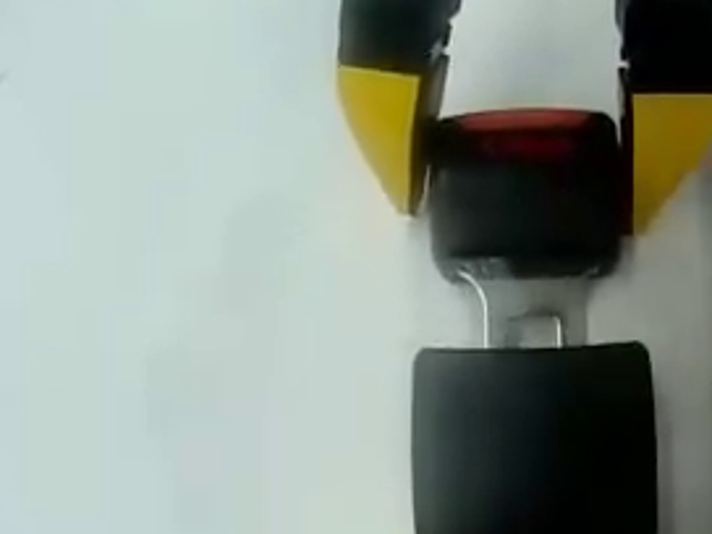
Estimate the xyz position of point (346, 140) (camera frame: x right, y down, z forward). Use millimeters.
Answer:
(-4, -41, 178)

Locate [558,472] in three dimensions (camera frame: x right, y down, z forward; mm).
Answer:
(35, 37, 89)

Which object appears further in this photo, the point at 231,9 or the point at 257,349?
the point at 231,9

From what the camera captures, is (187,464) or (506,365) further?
(187,464)

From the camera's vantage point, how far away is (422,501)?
0.327 ft

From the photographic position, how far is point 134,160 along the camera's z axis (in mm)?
207

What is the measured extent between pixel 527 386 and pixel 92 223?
0.571 ft

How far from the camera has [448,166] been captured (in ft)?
0.454

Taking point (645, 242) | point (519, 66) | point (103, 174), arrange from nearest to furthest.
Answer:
point (645, 242) → point (519, 66) → point (103, 174)

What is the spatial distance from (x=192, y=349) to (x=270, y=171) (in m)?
0.061

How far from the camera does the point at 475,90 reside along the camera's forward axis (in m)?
0.173

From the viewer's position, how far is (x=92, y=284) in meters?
0.186

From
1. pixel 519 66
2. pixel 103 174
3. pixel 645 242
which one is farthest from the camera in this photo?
pixel 103 174

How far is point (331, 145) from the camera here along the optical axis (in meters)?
0.179

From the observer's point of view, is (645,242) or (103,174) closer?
(645,242)

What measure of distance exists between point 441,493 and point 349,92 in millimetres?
91

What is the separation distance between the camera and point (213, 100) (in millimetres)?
208

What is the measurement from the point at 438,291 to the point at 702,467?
8.1 cm

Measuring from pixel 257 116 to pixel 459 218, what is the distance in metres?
0.096

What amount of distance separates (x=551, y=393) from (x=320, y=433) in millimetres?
66

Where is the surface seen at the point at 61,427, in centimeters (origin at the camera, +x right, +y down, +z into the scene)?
(-10.3, 4.9, 16.5)

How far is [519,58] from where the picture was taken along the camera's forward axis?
175mm

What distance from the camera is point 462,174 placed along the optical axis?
0.136 meters
